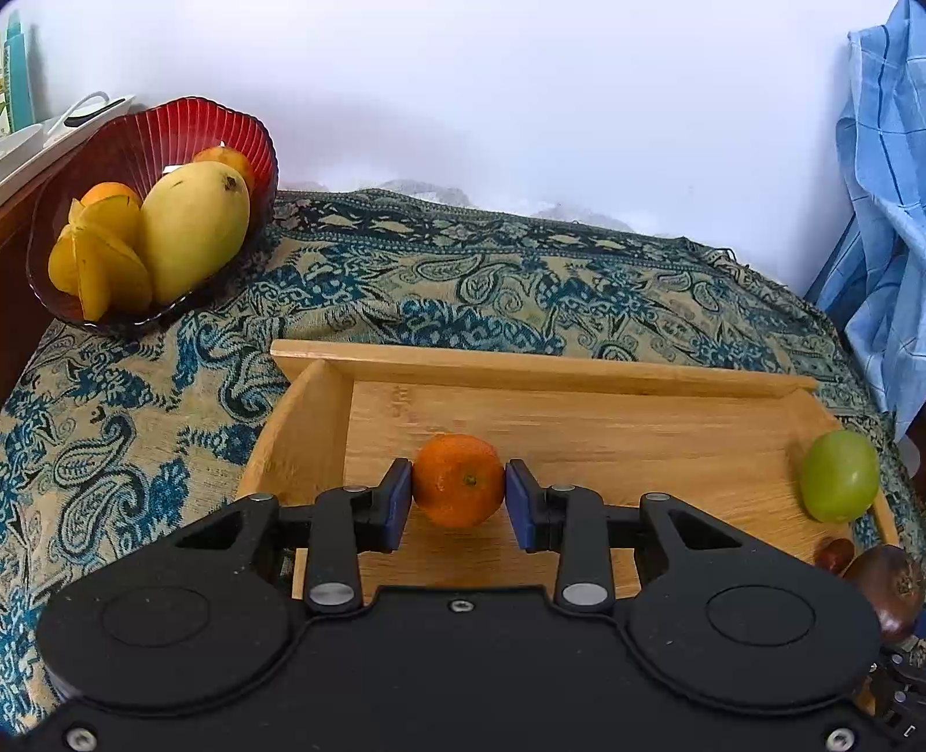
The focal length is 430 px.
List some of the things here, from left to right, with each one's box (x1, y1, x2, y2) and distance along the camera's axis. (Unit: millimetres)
yellow mango: [69, 195, 140, 247], 177 mm
yellow mango: [74, 225, 152, 314], 202 mm
yellow mango: [137, 161, 249, 304], 207 mm
wooden tray: [238, 340, 848, 598], 223 mm

